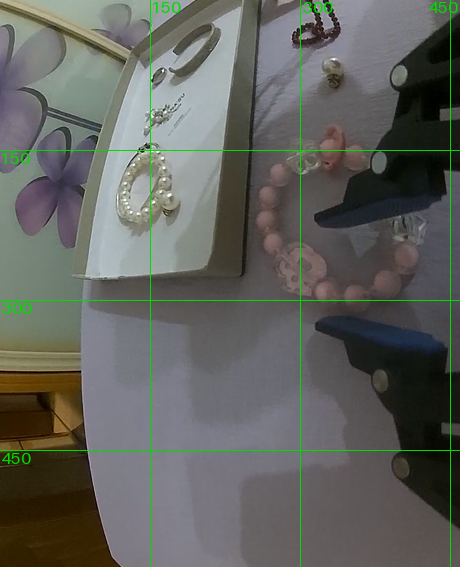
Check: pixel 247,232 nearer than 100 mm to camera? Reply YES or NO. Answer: NO
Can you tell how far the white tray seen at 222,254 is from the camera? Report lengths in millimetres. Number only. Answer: 144
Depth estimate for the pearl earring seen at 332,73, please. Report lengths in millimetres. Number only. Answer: 127
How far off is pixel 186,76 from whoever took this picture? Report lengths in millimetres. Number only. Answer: 227
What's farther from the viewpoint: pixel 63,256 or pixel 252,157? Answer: pixel 63,256
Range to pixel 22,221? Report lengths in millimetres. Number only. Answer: 494
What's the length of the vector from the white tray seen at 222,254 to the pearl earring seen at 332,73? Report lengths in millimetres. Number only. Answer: 119
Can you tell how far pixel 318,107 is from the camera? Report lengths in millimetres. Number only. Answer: 138
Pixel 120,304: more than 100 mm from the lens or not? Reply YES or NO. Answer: YES
